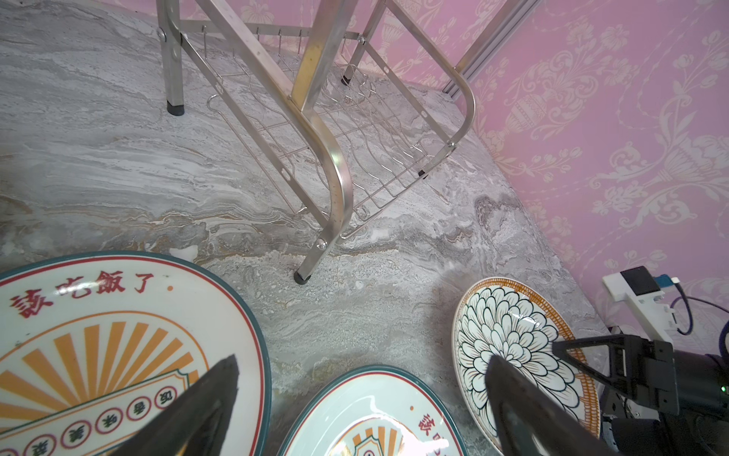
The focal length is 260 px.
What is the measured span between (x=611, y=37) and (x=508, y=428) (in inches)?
31.55

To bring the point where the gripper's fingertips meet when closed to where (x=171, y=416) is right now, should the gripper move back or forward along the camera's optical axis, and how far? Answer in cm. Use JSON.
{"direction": "back", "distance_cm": 3.0}

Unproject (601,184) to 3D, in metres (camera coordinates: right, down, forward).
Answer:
(0.560, -0.085, 0.594)

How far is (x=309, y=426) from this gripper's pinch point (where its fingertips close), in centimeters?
14.9

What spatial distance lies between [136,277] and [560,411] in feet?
0.837

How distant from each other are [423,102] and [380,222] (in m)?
0.419

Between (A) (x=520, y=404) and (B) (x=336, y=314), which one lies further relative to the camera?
(B) (x=336, y=314)

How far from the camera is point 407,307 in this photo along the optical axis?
1.070ft

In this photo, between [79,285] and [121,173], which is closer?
[79,285]

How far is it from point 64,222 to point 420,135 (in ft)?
1.783

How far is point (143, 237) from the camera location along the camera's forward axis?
0.720ft

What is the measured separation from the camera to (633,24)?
1.704ft

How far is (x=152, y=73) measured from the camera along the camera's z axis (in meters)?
0.299

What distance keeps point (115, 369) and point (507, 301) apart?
42.8 cm

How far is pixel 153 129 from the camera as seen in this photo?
0.881 feet

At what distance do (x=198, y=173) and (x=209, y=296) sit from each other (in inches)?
5.21

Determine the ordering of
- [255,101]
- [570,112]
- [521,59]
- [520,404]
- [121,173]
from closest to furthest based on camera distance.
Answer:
[520,404] < [121,173] < [255,101] < [570,112] < [521,59]

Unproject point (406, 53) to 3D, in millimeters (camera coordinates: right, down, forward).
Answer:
(109, -385, 618)

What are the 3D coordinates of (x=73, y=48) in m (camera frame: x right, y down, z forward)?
(-0.300, -0.171, 0.266)

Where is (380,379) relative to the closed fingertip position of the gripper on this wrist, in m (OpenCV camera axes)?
(0.019, 0.088, 0.150)

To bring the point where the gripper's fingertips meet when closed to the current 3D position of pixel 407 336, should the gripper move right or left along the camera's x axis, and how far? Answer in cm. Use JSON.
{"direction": "right", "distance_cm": 5.5}

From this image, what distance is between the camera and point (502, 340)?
0.366 meters

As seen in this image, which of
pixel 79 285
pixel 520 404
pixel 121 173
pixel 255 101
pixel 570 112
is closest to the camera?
pixel 520 404

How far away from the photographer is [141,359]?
0.590 feet

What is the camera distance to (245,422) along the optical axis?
183 millimetres

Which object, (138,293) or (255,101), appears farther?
(255,101)

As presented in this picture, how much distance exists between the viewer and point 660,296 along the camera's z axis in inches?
11.95
